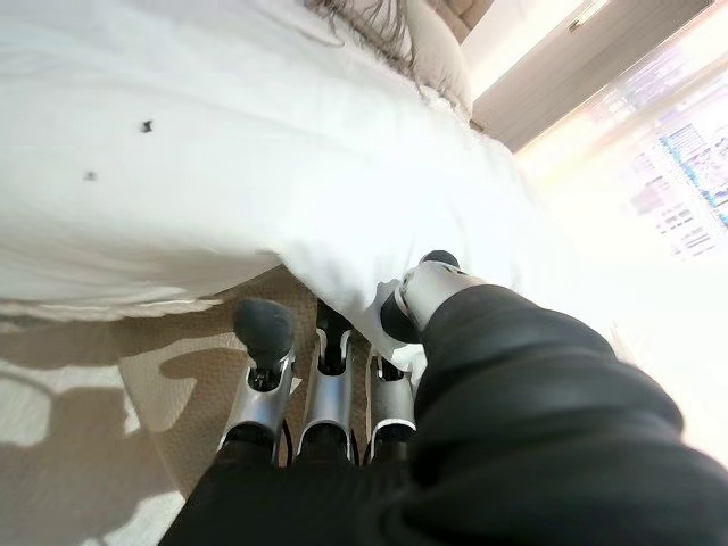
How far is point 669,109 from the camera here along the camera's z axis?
6.799 feet

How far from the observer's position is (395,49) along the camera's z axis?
105.6 centimetres

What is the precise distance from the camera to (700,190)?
2.051m

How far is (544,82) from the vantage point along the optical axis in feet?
7.404

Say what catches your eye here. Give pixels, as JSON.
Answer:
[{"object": "duvet", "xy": [171, 149]}]

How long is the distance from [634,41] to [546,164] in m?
0.772

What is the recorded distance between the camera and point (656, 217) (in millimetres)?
2196

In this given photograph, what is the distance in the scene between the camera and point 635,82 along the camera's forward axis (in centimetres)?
214.7

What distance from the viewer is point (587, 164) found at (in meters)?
2.356

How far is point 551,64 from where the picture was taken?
2189mm

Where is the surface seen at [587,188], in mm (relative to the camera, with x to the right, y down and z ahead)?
(1547, -581, 2382)

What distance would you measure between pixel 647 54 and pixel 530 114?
64.8 centimetres

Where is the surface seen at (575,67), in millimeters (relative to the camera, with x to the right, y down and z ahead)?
(1327, -1265, 2166)

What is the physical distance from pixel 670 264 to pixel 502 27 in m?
1.745

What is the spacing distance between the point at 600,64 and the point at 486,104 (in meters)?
0.654
